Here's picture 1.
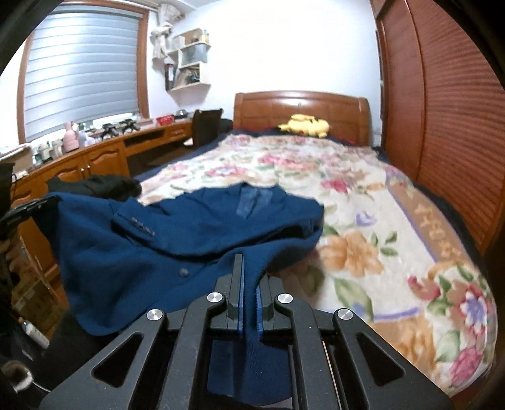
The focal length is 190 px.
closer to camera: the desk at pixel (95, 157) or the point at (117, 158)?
the desk at pixel (95, 157)
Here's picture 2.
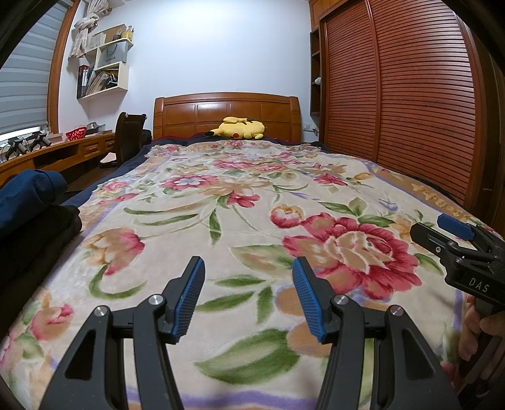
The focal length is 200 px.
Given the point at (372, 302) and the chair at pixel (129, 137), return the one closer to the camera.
the point at (372, 302)
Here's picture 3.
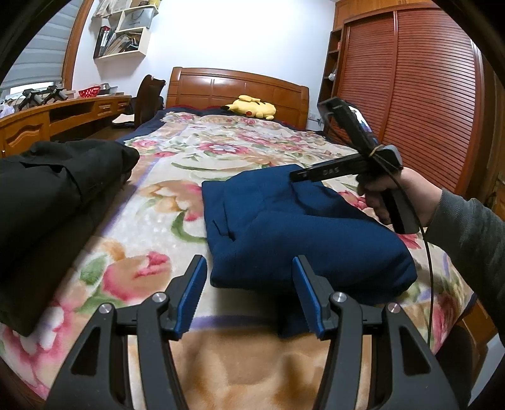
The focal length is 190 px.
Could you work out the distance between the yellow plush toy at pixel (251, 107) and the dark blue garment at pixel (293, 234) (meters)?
1.69 m
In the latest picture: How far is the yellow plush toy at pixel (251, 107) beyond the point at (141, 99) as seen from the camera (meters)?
0.63 m
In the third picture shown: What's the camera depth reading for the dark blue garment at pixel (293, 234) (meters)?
0.13 m
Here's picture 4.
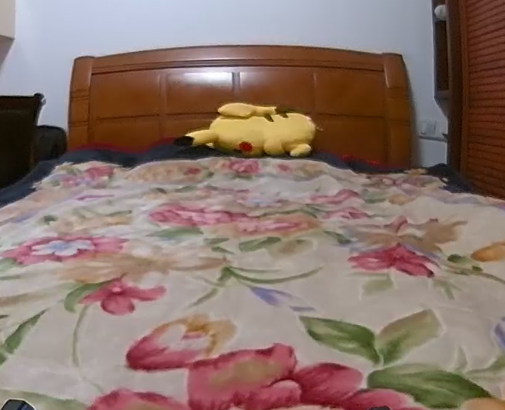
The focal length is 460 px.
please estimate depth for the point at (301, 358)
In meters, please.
0.39 m
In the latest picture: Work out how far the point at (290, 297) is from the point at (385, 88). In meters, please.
1.60 m
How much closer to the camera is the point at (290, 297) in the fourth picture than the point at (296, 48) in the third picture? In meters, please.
1.02 m
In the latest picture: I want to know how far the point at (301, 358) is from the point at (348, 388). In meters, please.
0.06 m
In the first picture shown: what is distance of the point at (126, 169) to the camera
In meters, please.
1.33 m
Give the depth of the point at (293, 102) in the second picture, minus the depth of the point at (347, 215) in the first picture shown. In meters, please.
1.33 m
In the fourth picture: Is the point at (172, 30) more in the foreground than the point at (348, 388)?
no
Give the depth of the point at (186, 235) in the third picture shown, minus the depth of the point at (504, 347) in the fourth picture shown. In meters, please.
-0.13 m
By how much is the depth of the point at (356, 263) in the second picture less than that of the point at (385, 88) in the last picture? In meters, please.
1.63 m
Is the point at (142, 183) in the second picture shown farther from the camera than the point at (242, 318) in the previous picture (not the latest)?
yes
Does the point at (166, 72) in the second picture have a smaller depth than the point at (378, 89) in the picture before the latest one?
no
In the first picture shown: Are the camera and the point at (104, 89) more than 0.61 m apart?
yes
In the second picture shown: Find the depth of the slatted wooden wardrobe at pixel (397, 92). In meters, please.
0.75 m
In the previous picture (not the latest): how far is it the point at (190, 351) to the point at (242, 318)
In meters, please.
0.05 m
